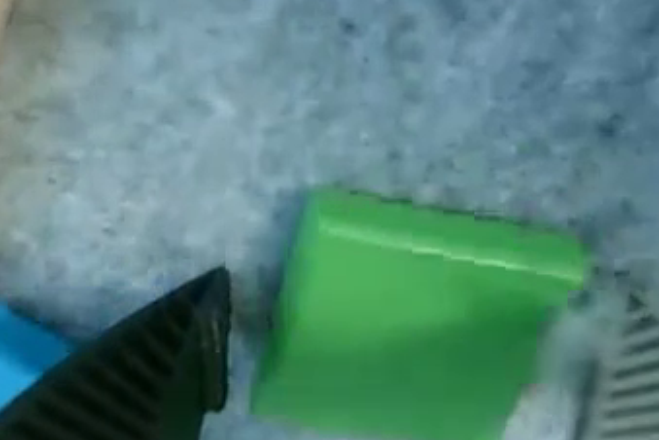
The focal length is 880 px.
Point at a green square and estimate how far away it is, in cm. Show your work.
Location: (415, 310)
Opposite edges: (280, 300), (537, 349)
Apparent span = √((537 − 280)² + (349 − 300)²) = 262 px
True span ≈ 3.3 cm
Depth = focal length × true span ÷ apparent span = 880 × 3.3 ÷ 262 = 11.1 cm
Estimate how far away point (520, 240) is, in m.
0.107
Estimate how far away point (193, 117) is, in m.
0.103
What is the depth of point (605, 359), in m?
0.100
